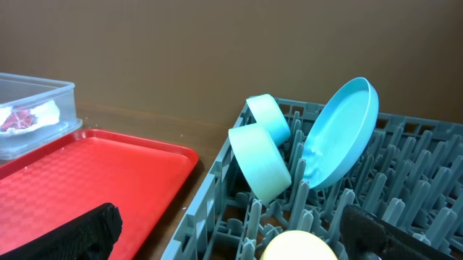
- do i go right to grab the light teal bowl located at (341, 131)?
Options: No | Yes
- Yes
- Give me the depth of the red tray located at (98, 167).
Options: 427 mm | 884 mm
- 427 mm
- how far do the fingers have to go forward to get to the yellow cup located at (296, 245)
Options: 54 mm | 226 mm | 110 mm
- 54 mm
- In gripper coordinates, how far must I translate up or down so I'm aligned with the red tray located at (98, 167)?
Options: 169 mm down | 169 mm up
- 169 mm down
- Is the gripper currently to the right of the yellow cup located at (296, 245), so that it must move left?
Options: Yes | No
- No
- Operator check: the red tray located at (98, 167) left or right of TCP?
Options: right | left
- left
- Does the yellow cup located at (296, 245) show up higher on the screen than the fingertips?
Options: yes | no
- no
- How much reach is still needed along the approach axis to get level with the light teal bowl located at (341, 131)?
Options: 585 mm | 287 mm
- 287 mm
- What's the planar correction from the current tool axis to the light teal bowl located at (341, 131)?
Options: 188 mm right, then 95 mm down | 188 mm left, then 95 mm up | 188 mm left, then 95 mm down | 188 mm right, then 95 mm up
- 188 mm right, then 95 mm down
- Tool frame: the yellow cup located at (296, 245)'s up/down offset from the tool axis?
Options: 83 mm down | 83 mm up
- 83 mm down
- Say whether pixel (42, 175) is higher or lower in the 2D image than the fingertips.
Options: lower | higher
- higher
